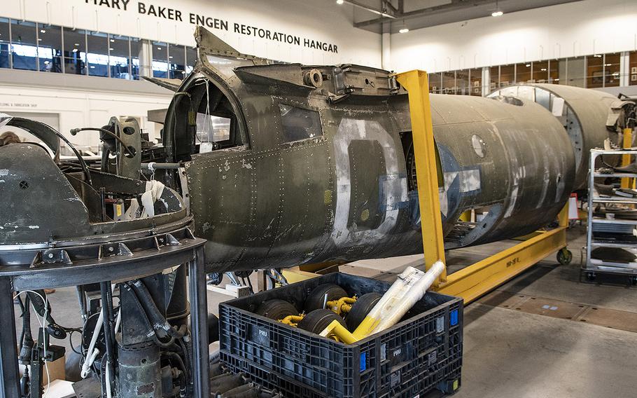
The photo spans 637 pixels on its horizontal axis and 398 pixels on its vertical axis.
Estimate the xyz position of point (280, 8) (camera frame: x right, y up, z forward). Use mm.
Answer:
(-1893, 9464, 24391)

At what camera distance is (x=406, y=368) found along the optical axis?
410cm

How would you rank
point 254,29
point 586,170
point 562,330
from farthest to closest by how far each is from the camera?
point 254,29 > point 586,170 > point 562,330

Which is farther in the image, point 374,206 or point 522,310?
point 522,310

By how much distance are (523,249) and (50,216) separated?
7347 mm

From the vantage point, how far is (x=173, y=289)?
3920 mm

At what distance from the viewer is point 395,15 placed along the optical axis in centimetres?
2856

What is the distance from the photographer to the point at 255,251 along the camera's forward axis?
15.4ft

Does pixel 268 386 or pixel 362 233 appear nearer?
pixel 268 386

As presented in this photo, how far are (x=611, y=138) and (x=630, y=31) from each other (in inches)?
664

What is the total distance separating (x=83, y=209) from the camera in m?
2.70

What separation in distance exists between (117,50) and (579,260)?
16.5 meters

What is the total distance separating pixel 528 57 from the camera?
25766 millimetres

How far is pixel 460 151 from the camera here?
6480 mm

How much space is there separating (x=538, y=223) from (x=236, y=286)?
17.8ft

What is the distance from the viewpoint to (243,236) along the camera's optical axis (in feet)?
14.7

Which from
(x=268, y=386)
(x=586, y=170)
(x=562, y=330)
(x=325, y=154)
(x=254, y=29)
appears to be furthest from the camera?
(x=254, y=29)

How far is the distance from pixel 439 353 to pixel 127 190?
3.05m

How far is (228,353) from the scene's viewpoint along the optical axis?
450 centimetres

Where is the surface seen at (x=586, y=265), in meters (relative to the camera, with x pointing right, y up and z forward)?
(4.68, -1.15, 8.57)

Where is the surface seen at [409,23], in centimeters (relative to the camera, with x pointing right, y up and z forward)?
(565, 1092, 3062)

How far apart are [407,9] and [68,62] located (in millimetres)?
20271

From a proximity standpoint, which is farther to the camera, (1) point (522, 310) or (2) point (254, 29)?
(2) point (254, 29)
